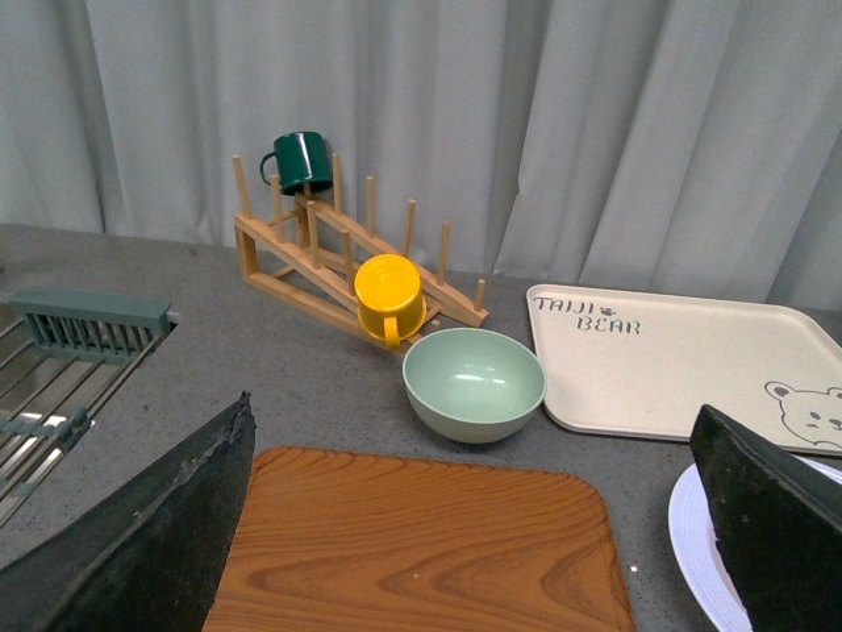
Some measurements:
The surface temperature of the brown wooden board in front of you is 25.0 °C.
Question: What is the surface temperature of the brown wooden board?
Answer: 25.0 °C

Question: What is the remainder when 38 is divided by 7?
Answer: The remainder is 3.

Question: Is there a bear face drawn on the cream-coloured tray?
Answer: Yes, a bear face is drawn near its lower right corner.

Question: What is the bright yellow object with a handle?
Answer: A yellow mug

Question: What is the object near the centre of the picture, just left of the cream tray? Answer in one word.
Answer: Bowl

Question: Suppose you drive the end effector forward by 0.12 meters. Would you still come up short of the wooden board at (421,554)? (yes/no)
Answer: yes

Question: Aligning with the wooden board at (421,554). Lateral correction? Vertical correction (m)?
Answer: I'd say 0.01 meters to the left and 0.27 meters down.

